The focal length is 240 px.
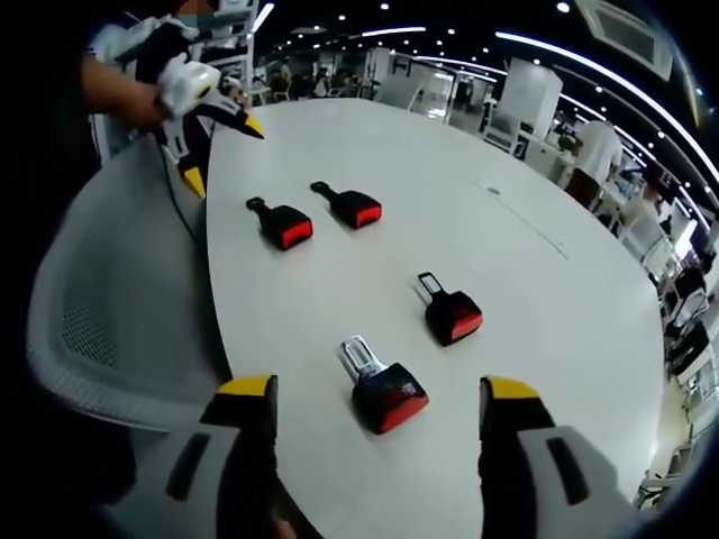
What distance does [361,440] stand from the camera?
0.518 ft

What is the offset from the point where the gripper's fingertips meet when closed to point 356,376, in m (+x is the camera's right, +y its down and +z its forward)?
(-0.013, 0.027, 0.070)

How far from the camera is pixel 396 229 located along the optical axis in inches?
13.45

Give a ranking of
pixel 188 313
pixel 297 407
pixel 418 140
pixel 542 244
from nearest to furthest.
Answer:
1. pixel 297 407
2. pixel 188 313
3. pixel 542 244
4. pixel 418 140

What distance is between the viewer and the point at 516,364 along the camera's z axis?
0.213m

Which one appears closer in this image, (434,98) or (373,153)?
(373,153)

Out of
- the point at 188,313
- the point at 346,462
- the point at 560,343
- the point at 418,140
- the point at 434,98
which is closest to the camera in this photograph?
the point at 346,462

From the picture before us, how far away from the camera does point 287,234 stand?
0.274 m

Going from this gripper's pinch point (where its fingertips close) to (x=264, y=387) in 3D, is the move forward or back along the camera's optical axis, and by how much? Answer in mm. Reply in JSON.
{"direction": "back", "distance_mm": 39}

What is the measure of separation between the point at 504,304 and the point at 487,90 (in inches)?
205.74

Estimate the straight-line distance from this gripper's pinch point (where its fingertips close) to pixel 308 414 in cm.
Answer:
8.5

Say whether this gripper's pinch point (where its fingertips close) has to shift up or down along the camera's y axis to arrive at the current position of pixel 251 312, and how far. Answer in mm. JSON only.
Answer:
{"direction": "up", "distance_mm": 23}

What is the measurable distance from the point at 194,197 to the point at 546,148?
3271 mm

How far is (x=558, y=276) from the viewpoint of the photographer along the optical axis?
12.69 inches

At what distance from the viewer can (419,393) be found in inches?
6.67

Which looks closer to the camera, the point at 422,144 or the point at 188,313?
the point at 188,313

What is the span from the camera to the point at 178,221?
26.9 centimetres

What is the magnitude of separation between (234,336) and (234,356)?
22 millimetres

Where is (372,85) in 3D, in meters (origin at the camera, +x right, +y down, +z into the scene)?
(0.124, -3.976, 3.819)

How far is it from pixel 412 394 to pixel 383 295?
0.117 meters

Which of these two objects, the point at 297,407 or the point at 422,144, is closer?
the point at 297,407

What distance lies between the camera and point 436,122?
106.0cm

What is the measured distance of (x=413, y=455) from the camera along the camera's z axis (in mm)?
151

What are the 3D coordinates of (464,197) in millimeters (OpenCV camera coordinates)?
(205, -164, 449)

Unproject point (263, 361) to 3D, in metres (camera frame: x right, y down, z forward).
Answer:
(-0.094, 0.078, 0.194)

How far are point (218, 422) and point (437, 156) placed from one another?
0.732 meters

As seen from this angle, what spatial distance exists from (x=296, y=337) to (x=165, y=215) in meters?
0.266
